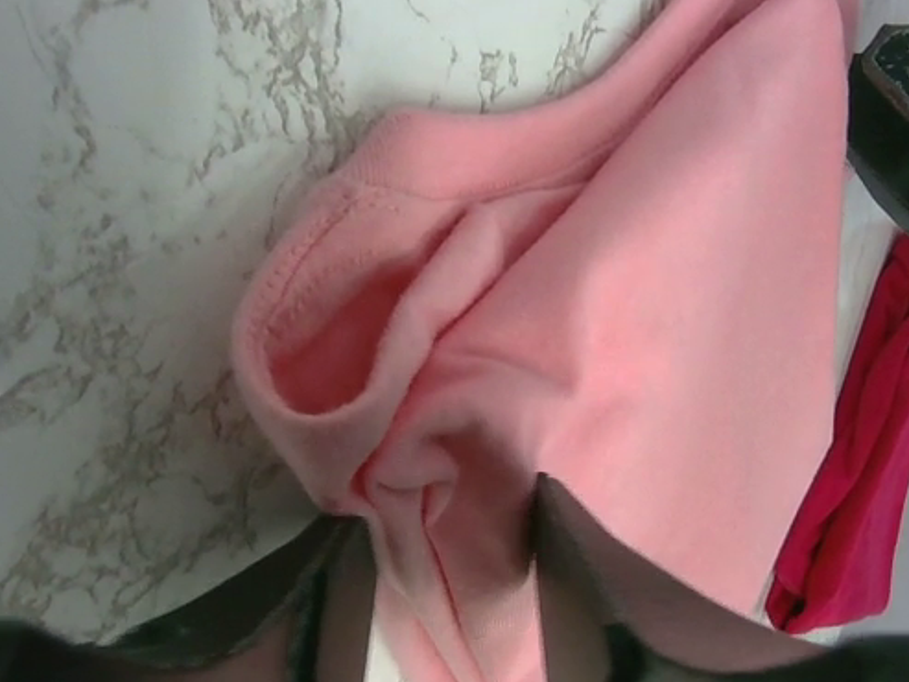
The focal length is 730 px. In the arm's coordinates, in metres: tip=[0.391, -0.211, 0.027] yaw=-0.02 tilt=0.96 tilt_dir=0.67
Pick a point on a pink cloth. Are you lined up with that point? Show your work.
Pink cloth: pixel (579, 286)
Going straight down, the gripper lands at: (452, 498)
Error right in the picture: about 0.024 m
Error up in the picture: about 0.042 m
Picture right, in the arm's axes = (cos(yaw), sin(yaw)) = (cos(-0.02), sin(-0.02)) = (1.000, -0.020)
Picture up, in the arm's axes = (-sin(yaw), cos(yaw)) = (0.020, 1.000)
Move = error right * picture right + error up * picture up = 0.024 * (1.000, -0.020) + 0.042 * (0.020, 1.000) = (0.025, 0.042) m
Target = tip + move = (0.391, -0.211) + (0.025, 0.042) = (0.416, -0.169) m
Distance to move = sqrt(0.025^2 + 0.042^2) = 0.049 m
Lined up (within 0.02 m)? 0.049 >= 0.02, so no
